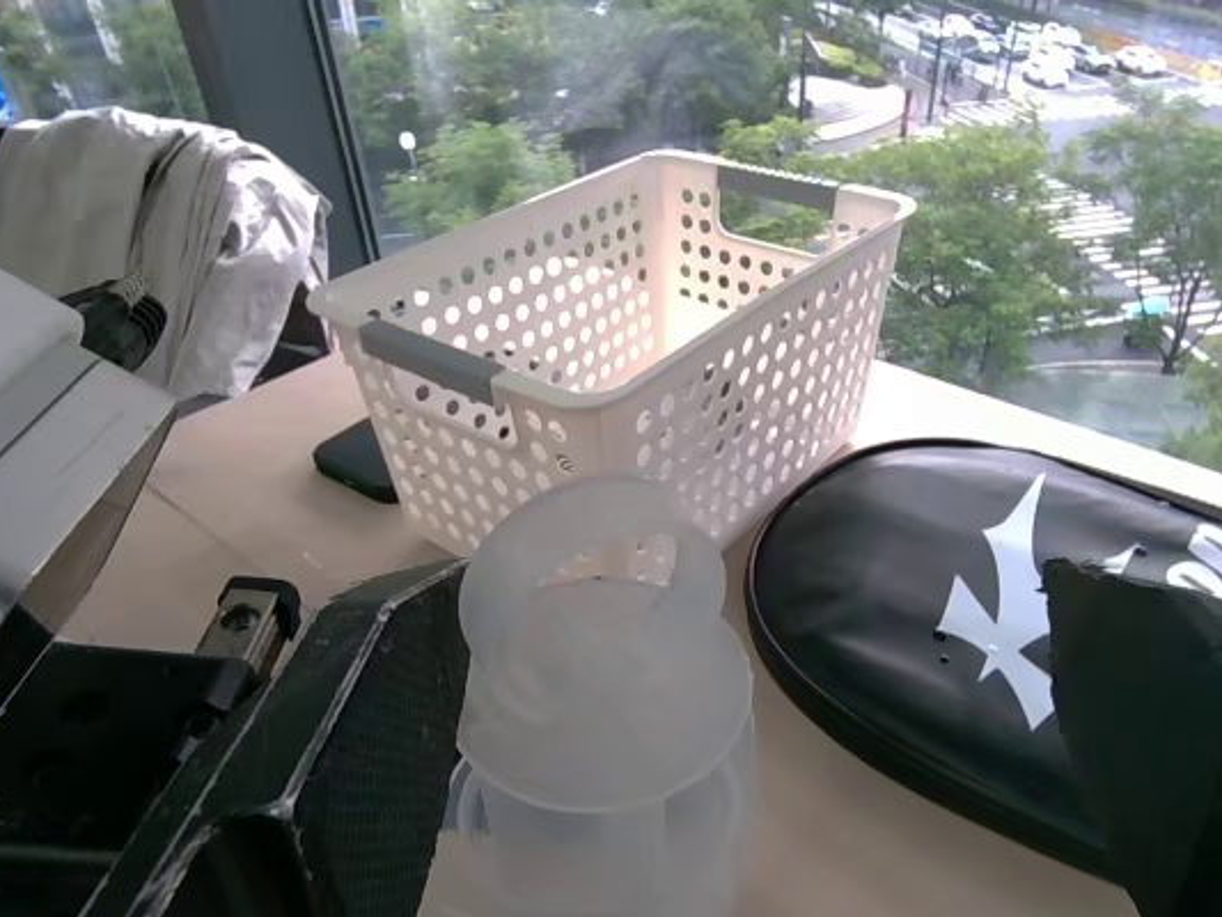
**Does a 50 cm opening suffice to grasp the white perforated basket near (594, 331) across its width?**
Yes

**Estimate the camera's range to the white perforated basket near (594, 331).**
49.0 cm

